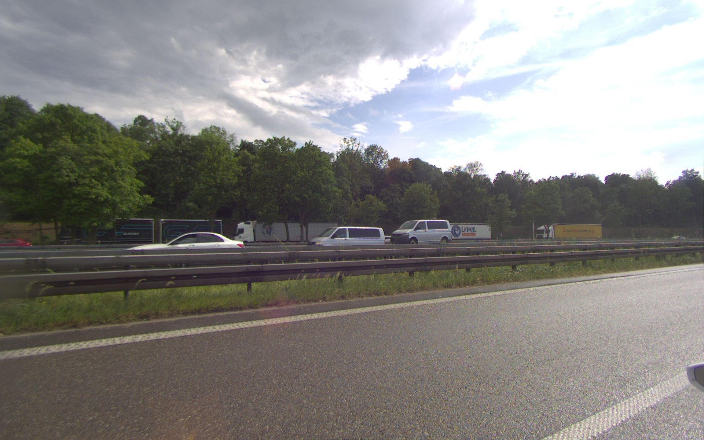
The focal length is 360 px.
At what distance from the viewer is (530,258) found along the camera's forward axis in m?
11.0

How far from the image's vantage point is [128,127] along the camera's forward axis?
6617cm

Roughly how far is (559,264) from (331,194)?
29305mm

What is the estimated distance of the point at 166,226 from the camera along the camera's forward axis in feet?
159

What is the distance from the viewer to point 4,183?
28558 mm

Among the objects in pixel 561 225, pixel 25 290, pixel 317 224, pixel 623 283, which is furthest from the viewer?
pixel 561 225

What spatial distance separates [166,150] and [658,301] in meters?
61.7

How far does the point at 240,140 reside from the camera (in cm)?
7404

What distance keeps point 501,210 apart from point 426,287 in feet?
176

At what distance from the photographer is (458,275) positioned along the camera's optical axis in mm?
8948

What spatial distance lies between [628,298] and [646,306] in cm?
49

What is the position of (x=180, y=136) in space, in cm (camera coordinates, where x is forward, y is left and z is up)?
(5873, 2825, 1348)

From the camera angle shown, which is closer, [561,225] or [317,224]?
[317,224]

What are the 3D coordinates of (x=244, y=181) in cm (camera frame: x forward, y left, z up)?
(5856, 1790, 641)

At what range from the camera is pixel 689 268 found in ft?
40.5

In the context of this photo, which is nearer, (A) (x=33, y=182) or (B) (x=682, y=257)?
(B) (x=682, y=257)

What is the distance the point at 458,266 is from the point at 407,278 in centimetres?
297

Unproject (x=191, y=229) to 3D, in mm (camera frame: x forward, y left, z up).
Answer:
(49851, 22512, -921)

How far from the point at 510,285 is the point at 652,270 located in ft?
22.9

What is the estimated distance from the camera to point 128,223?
151ft

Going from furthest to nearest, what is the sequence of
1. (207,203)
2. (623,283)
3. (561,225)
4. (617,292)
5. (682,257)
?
(561,225), (207,203), (682,257), (623,283), (617,292)

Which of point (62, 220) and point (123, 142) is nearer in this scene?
point (62, 220)

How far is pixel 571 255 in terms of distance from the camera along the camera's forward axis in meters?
12.2
